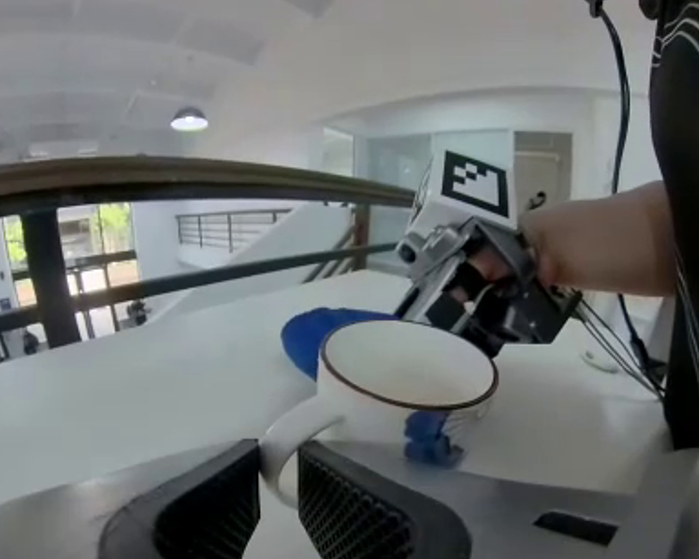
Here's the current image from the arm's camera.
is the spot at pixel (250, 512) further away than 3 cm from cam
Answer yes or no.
yes
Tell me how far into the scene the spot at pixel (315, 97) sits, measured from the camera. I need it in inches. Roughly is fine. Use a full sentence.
The spot at pixel (315, 97) has a depth from the camera of 133 in.
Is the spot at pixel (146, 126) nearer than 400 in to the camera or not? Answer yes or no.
yes
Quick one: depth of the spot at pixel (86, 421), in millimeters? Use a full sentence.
Seen from the camera, the spot at pixel (86, 421) lies at a depth of 135 mm.
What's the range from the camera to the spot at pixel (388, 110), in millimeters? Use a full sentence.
The camera is separated from the spot at pixel (388, 110) by 3189 mm.
